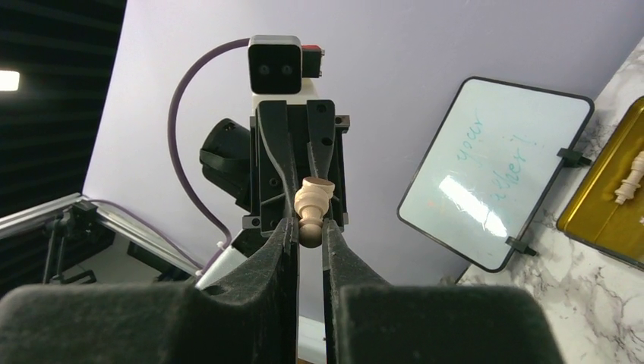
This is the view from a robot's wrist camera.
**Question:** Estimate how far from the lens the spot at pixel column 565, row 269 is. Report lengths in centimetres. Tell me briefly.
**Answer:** About 41.2 centimeters.

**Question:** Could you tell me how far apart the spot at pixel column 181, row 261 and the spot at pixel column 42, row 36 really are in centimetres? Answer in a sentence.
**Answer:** My estimate is 228.1 centimeters.

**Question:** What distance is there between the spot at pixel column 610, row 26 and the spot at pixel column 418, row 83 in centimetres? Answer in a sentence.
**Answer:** It comes to 31.3 centimeters.

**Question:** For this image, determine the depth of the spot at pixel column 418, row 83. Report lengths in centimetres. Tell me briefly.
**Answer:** Close to 62.9 centimeters.

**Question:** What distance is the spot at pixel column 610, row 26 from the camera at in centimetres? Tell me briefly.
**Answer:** About 53.8 centimeters from the camera.

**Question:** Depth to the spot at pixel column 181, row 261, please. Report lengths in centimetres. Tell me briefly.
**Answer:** Maybe 84.3 centimeters.

